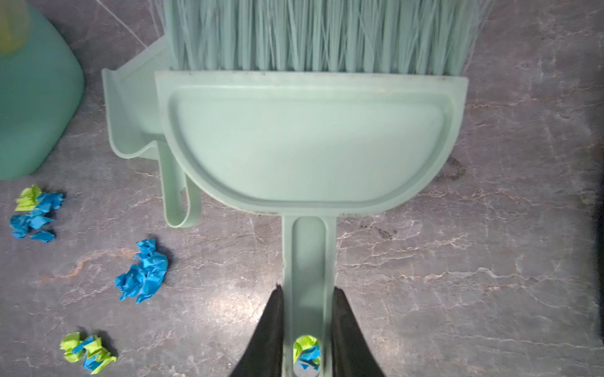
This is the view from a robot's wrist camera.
> ok so pixel [464, 319] and the brush near [307, 140], which one is further away from the camera in this shot
(a) the brush near [307, 140]
(b) pixel [464, 319]
b
> Is the camera more than 31 centimeters away from pixel [219, 321]?
(a) Yes
(b) No
b
> Need depth of pixel [544, 349] from the camera.
(a) 20.2 centimeters
(b) 14.3 centimeters
(c) 28.3 centimeters
(d) 39.8 centimeters
b
> Pixel [554, 256] to the brush near [307, 140], how far?
(a) 19.0 centimeters
(b) 40.1 centimeters
a
> Which would the camera see as farther away: pixel [554, 256] or pixel [188, 156]?
(a) pixel [554, 256]
(b) pixel [188, 156]
a
> Quick one: depth of pixel [329, 180]?
(a) 8.7 centimeters
(b) 4.5 centimeters
a
> Give me the range from the camera to pixel [555, 119].
(a) 14.7 centimeters
(b) 24.4 centimeters
(c) 5.3 centimeters
(d) 8.9 centimeters
a
